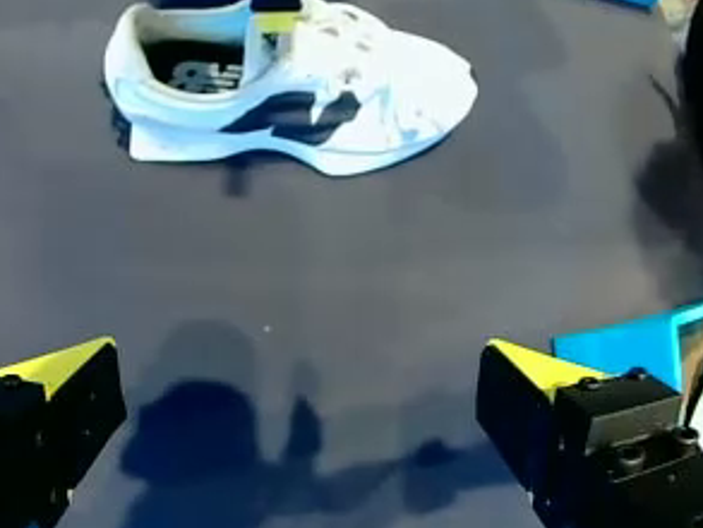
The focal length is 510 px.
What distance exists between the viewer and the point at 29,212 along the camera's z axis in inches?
13.00

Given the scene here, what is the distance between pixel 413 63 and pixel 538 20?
240mm

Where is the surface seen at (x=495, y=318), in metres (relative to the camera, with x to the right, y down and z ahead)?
(0.121, 0.048, 0.413)

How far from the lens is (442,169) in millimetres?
425

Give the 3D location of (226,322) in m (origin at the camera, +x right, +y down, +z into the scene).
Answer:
(-0.089, 0.044, 0.358)

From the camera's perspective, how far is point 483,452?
15.39 inches

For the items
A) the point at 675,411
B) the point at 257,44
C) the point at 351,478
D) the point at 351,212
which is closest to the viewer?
the point at 675,411

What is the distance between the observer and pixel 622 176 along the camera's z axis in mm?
482

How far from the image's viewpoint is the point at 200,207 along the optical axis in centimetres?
36.7

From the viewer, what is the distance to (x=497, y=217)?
431mm

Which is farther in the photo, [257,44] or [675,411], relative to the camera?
[257,44]

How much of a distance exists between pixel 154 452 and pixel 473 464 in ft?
0.81

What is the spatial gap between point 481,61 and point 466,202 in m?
0.15

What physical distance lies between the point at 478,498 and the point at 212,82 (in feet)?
1.29

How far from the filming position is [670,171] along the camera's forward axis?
0.51 m

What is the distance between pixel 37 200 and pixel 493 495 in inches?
17.23

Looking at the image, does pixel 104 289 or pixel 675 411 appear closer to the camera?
pixel 675 411

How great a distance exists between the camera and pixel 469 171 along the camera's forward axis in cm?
43.2

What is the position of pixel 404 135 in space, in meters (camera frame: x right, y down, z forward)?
(0.041, -0.096, 0.373)

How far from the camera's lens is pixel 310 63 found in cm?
31.1

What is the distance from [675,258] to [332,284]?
391 millimetres

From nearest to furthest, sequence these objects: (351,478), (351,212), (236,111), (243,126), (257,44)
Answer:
1. (257,44)
2. (236,111)
3. (243,126)
4. (351,478)
5. (351,212)
